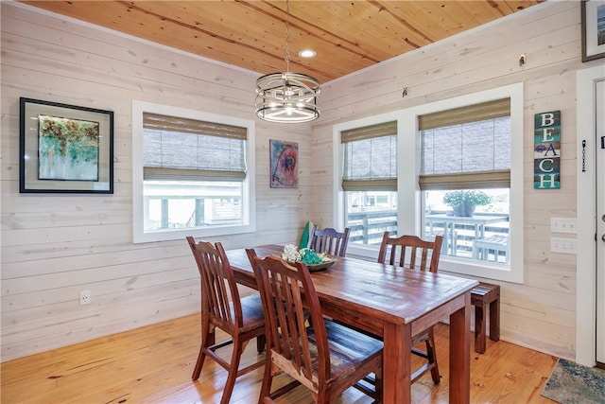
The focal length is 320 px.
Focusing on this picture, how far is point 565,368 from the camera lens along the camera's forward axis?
2309 mm

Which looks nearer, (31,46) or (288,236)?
(31,46)

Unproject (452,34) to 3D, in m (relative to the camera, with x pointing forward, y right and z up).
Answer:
(2.96, 1.40, 1.56)

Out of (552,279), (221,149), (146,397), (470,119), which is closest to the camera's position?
(146,397)

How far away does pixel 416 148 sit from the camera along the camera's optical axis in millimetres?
3318

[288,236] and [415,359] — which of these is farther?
[288,236]

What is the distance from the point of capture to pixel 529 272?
260 cm

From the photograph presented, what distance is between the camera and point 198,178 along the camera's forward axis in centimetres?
349

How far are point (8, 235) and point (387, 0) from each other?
3460 mm

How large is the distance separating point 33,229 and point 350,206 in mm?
3221

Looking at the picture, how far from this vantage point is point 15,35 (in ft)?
8.17

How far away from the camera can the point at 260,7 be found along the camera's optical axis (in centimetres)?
254

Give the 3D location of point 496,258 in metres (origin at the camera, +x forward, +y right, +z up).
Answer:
(2.86, 1.75, -0.51)

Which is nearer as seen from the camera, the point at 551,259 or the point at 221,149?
the point at 551,259

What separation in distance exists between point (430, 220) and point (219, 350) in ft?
7.81

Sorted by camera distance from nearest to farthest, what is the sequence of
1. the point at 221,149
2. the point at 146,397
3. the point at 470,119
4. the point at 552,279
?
1. the point at 146,397
2. the point at 552,279
3. the point at 470,119
4. the point at 221,149

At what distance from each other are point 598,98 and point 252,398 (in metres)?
3.20

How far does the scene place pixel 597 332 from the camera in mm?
2322

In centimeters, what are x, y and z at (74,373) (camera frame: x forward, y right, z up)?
(232, -167, -125)

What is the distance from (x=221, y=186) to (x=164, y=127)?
2.97 feet

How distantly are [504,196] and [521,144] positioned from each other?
0.47 m

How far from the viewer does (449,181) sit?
309 centimetres

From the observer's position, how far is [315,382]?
1467mm
